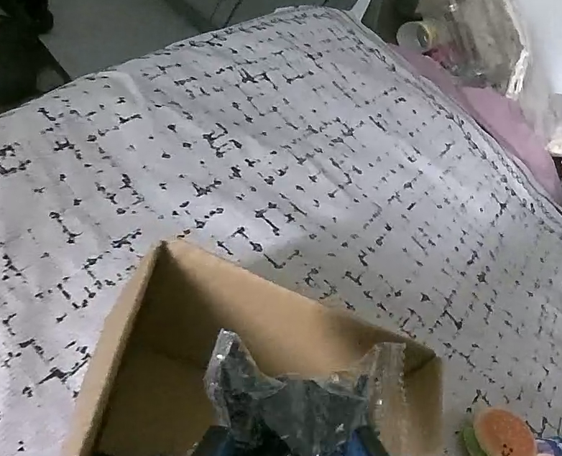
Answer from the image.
When the point at [496, 370] and the point at [282, 335] are compared by camera distance, the farther is the point at [496, 370].
When the point at [467, 199] and the point at [259, 199] are compared by camera distance, the farther is the point at [467, 199].
When the point at [162, 79] and the point at [83, 304] are compared by camera distance, the farther is the point at [162, 79].
Taking depth into account, the point at [162, 79] and the point at [282, 335] are 27.6 centimeters apart.
